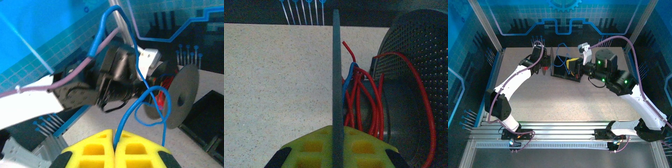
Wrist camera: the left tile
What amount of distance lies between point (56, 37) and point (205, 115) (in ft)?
2.344

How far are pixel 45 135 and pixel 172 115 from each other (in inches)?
27.07

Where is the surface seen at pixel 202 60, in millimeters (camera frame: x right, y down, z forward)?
(425, -118, 641)

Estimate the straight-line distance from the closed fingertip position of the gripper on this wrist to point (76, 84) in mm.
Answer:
158

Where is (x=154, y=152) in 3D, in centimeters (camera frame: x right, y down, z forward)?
(1.9, 3.1, 6.2)

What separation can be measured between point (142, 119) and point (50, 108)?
453mm

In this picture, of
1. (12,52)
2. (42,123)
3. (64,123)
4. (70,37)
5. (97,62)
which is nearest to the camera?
(97,62)

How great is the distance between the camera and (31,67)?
24.14 inches

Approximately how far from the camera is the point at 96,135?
80mm

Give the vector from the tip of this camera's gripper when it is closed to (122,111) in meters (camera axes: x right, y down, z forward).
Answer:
(0.048, 0.095, 0.598)

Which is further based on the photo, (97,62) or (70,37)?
(70,37)

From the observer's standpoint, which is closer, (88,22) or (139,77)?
(139,77)

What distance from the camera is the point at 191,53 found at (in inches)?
25.91

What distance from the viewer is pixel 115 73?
253 mm

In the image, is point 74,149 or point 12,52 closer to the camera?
point 74,149

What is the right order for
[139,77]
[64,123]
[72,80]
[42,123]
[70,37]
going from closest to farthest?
1. [72,80]
2. [139,77]
3. [70,37]
4. [42,123]
5. [64,123]

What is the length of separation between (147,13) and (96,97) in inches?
24.10

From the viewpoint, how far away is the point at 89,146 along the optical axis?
72 mm

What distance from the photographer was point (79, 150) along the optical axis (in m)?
0.065

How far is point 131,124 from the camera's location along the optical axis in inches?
24.29

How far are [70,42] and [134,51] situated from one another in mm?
525

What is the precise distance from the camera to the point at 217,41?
0.543 meters

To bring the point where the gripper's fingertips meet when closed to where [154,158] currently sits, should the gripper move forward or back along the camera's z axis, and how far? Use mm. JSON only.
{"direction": "back", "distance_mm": 35}

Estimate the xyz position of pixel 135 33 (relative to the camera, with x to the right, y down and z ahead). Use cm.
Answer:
(14.1, -32.1, 84.4)

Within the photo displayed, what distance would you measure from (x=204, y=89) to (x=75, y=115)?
68.1cm

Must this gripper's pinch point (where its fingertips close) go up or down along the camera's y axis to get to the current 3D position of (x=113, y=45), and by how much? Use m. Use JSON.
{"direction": "up", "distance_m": 0.105}

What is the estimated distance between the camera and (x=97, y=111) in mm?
757
